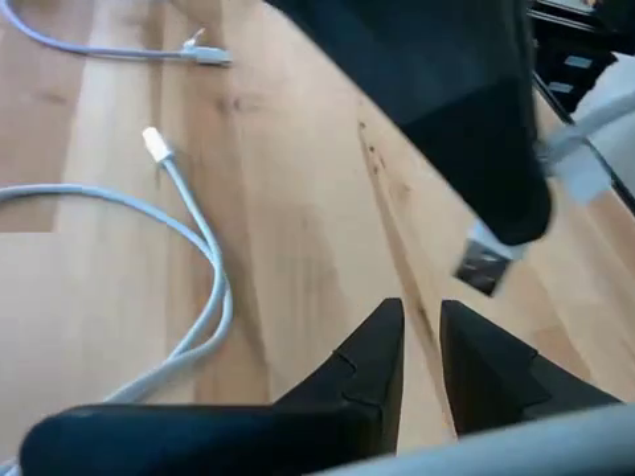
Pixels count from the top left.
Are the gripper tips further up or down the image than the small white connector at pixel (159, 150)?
Down.
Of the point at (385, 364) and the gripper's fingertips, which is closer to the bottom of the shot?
The point at (385, 364).
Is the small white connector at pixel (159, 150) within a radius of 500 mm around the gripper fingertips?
Yes.
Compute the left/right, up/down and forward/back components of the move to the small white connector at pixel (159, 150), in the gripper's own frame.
Left: 137 mm, up: 21 mm and forward: 148 mm.
